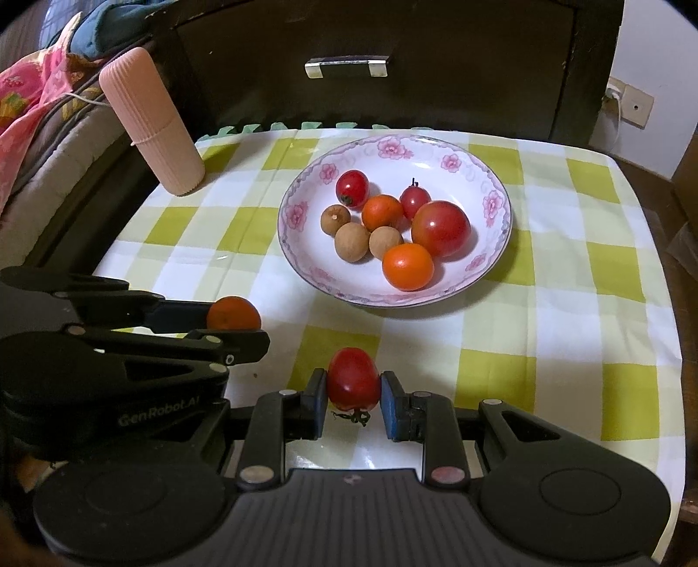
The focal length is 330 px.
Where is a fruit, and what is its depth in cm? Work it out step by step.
Pixel: (439, 225)
Endpoints: (417, 211), (463, 244)
Size in the image = sqrt((463 - 417)^2 + (244 - 211)^2) = 57 px
Real size ≈ 3.9 cm
Depth = focal length * real size / size in the image = 330 * 3.9 / 57 = 22.6 cm
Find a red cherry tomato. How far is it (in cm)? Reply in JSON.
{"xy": [352, 184], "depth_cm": 25.7}
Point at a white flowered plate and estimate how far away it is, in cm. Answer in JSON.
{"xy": [452, 174], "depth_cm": 26.6}
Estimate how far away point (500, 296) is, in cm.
22.3
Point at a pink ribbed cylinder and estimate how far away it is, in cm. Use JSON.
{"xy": [131, 85], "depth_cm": 19.9}
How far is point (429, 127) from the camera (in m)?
0.325
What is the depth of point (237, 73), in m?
0.317
